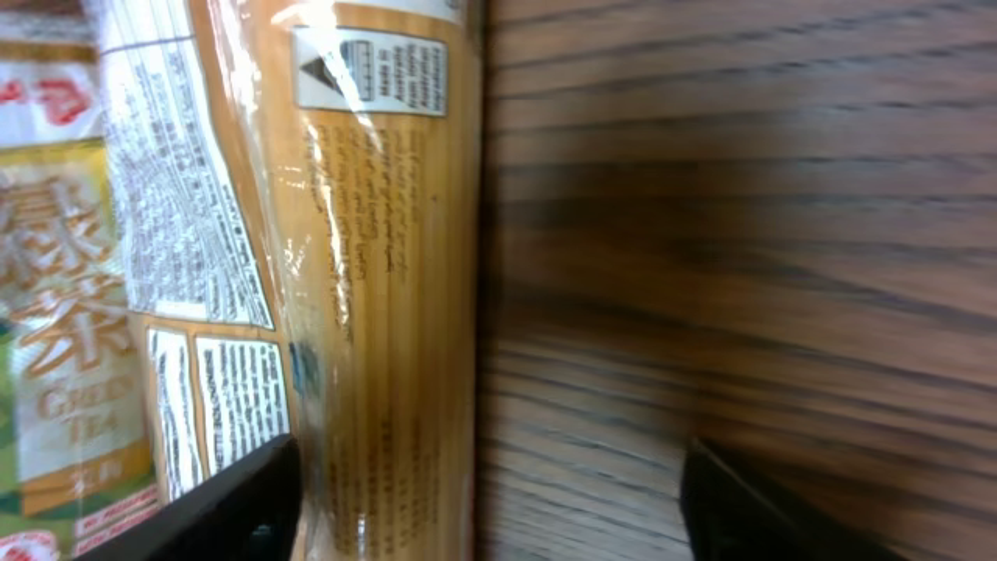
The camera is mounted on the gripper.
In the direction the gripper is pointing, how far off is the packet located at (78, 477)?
I'd say 0.4 inches.
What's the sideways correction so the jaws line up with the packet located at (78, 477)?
3.7 inches to the left to line up with the packet located at (78, 477).
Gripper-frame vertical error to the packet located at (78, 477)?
Target offset 0.6 inches down.
